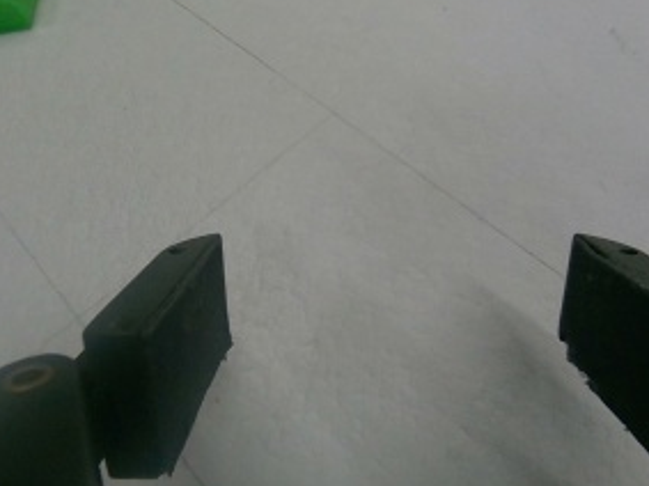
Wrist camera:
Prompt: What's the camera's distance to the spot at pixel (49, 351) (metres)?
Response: 0.135

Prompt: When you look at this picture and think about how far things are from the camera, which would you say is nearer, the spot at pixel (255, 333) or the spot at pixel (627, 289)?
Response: spot at pixel (627, 289)

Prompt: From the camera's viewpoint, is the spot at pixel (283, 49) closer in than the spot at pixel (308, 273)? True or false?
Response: false

